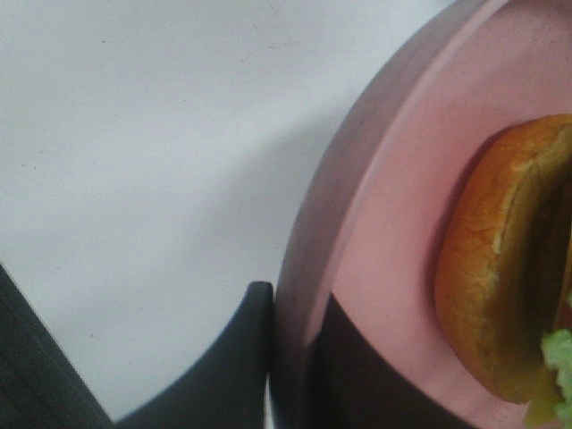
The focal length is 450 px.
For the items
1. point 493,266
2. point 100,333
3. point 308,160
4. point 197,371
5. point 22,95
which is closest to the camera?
point 197,371

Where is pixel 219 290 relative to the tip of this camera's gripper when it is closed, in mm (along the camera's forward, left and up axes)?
(164, 43, -28)

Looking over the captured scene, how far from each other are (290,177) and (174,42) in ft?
0.36

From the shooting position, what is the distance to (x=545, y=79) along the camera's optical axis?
0.454 ft

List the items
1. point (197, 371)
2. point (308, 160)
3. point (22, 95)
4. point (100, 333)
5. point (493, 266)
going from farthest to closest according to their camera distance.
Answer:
point (308, 160) > point (100, 333) > point (22, 95) > point (493, 266) > point (197, 371)

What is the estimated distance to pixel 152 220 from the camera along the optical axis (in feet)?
0.84

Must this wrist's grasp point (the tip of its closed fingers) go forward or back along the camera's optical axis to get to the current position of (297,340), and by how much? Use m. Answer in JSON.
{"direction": "back", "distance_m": 0.033}

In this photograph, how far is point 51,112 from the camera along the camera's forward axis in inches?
8.70

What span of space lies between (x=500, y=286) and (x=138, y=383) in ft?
0.71

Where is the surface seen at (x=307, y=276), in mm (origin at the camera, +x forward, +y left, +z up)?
(86, -4, -15)

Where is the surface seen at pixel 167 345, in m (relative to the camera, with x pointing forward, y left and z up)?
(0.271, 0.072, -0.089)

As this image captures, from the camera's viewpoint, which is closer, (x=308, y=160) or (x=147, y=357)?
(x=147, y=357)

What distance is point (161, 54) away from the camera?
0.805 ft

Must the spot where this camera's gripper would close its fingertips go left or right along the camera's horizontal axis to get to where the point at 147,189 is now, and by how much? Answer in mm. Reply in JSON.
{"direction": "left", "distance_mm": 78}

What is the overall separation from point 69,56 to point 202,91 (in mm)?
70

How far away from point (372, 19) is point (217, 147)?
151mm

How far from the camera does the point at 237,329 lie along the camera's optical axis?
90 millimetres

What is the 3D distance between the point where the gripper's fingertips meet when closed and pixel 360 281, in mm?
24

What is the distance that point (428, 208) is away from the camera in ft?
0.45

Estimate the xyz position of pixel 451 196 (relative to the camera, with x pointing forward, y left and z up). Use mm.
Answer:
(142, -52, 1)

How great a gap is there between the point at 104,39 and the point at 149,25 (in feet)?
0.08

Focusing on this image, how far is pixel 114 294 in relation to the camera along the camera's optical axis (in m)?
0.25

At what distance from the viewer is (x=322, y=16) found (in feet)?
0.98

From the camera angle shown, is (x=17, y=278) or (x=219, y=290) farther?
(x=219, y=290)

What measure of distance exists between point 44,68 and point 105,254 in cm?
9.9

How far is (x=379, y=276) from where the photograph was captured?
132mm

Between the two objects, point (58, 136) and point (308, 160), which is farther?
point (308, 160)
